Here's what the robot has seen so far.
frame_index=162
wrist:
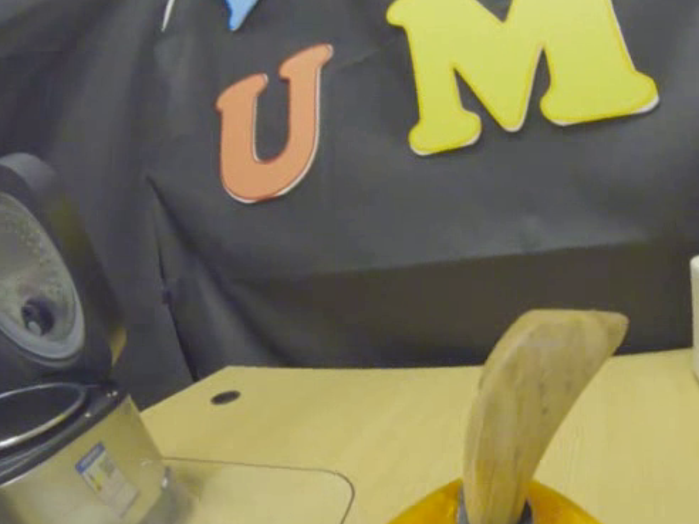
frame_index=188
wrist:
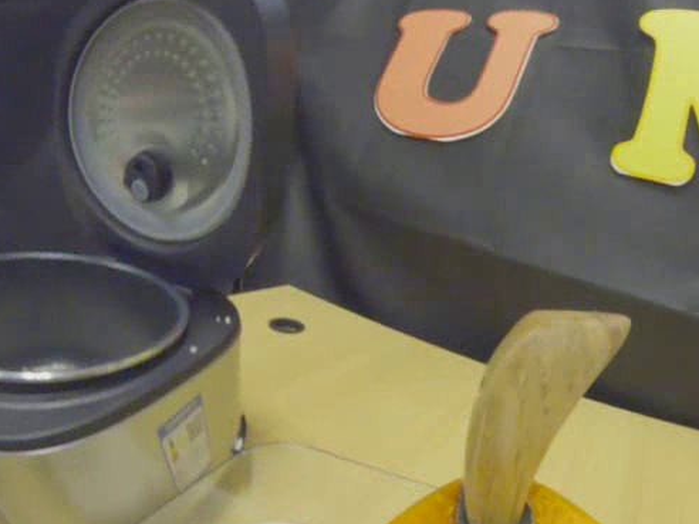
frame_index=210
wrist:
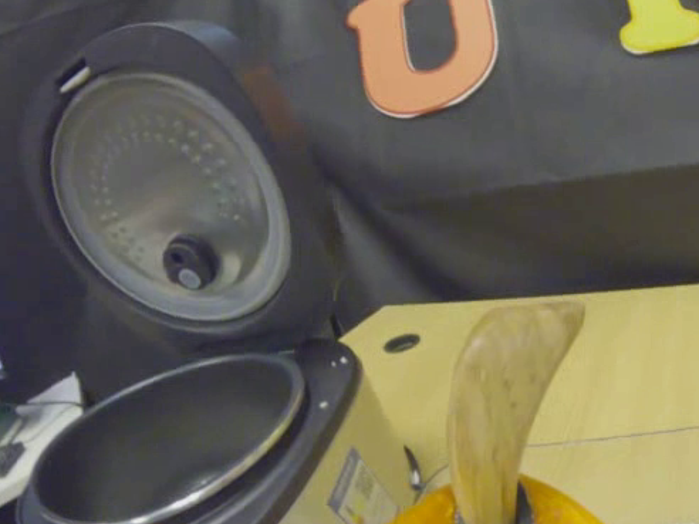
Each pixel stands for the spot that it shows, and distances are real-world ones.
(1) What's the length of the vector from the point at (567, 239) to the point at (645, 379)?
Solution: ~34.3 centimeters
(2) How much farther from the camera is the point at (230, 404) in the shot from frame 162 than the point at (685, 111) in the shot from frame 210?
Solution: 29.4 centimeters
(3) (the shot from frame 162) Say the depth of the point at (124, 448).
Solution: ~34.0 centimeters
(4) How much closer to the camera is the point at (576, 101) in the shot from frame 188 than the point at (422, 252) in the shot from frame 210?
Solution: 28.6 centimeters
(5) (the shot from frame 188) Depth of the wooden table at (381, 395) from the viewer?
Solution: ~53.9 centimeters
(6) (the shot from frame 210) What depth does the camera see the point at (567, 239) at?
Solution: ~65.1 centimeters
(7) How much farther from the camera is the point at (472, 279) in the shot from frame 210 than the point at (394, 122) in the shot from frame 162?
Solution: 12.4 centimeters
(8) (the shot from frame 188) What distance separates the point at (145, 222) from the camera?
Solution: ~35.0 centimeters
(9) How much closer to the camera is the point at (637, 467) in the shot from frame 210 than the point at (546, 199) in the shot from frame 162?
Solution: 29.0 centimeters
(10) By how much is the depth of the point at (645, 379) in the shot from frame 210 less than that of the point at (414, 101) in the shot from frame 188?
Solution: 48.0 centimeters
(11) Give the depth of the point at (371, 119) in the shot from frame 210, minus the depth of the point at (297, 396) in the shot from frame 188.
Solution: 37.2 centimeters
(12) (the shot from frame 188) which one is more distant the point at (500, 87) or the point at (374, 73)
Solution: the point at (374, 73)
